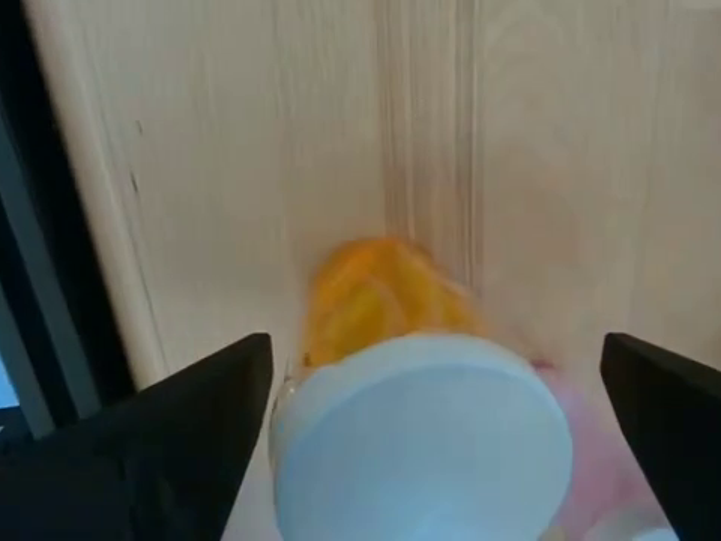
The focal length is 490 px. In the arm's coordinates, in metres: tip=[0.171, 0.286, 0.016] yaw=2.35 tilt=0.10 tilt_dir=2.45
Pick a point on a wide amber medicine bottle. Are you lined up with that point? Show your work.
Wide amber medicine bottle: at (412, 408)
Where the gripper would land: (452, 349)
Error right in the image ≈ -0.014 m
Error up in the image ≈ 0.015 m (measured parallel to the ground, though from here the point appears below the landing spot)
Image right, in the arm's axes = (cos(yaw), sin(yaw)) = (cos(2.35), sin(2.35)) = (-0.703, 0.711)
Image up, in the arm's axes = (-sin(yaw), cos(yaw)) = (-0.711, -0.703)
Move = error right × image right + error up × image up = -0.014 × (-0.703, 0.711) + 0.015 × (-0.711, -0.703) = (-0.001, -0.020) m
Goal = tip + move = (0.171, 0.286) + (-0.001, -0.020) = (0.170, 0.266) m
Distance to move = √((-0.001)² + (-0.020)²) = 0.02002 m
Lined up (within 0.02 m)? 0.02002 ≥ 0.02, so no
